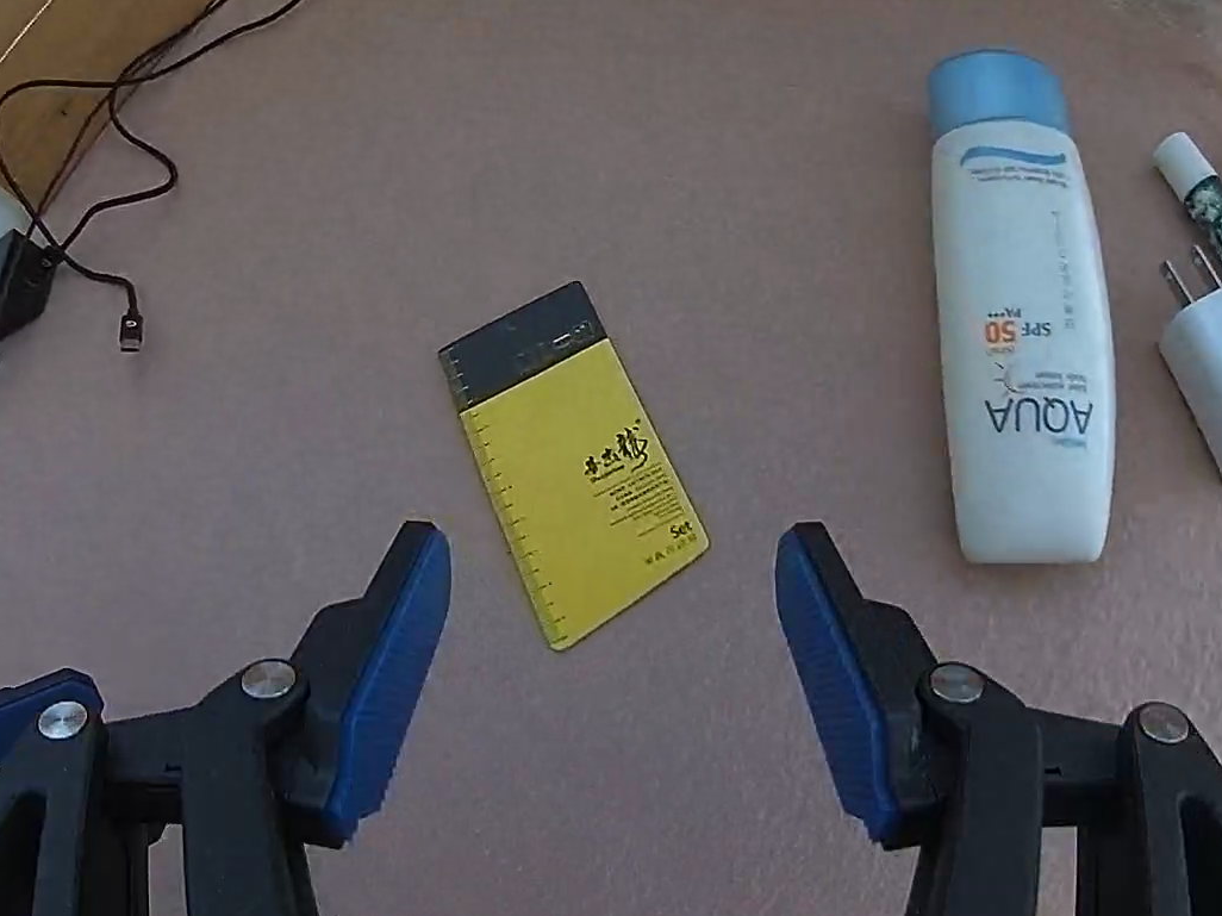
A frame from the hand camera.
To pick up the yellow card, how wide is it across?
1: 0.050m 2: 0.025m 3: 0.013m 4: 0.100m
1
Measure how far the pink felt worktop located at (667, 24) and the lotion bottle located at (1021, 316) are from each other.
1: 0.083m 2: 0.176m
2
depth check: the pink felt worktop vs the lotion bottle, which is farther
1: the lotion bottle 2: the pink felt worktop
2
From this vantage point, how far off is the yellow card?
1: 0.397m 2: 0.199m
2
